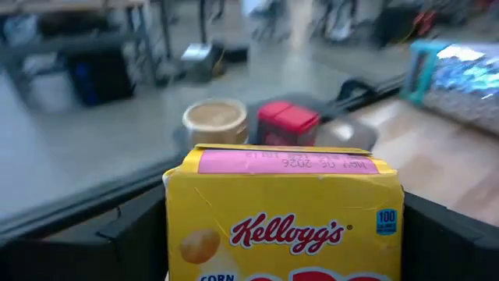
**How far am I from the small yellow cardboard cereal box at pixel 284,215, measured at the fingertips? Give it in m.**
0.035m away.

